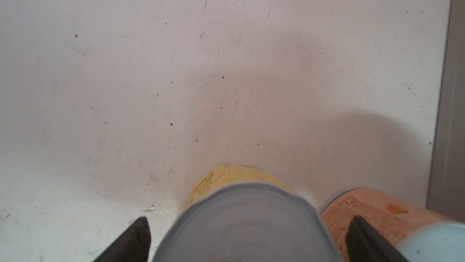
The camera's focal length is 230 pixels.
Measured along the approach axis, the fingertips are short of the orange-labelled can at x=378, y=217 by 0.5 in.
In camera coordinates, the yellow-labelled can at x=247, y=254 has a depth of 3.4 in.
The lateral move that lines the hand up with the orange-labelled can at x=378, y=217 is 2.5 in to the right.
